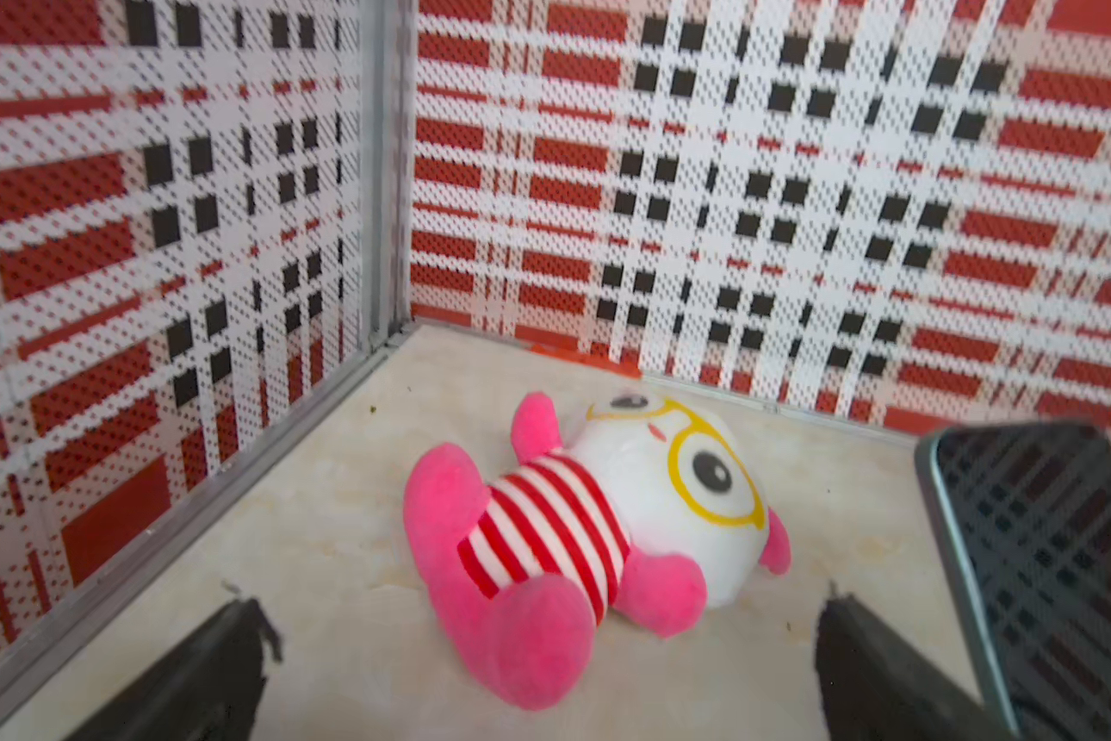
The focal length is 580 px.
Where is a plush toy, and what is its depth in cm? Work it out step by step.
Location: (628, 521)
Opposite edges: (435, 610), (731, 442)
Apparent size = sqrt((731 - 435)**2 + (610 - 442)**2) = 340 px
Real size ~ 16.5 cm
Distance = focal length * real size / apparent size = 580 * 16.5 / 340 = 28.1 cm
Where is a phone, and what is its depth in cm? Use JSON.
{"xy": [1093, 676], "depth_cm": 15.6}
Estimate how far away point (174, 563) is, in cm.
29.6
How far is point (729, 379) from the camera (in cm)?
57.3
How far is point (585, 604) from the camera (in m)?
0.231
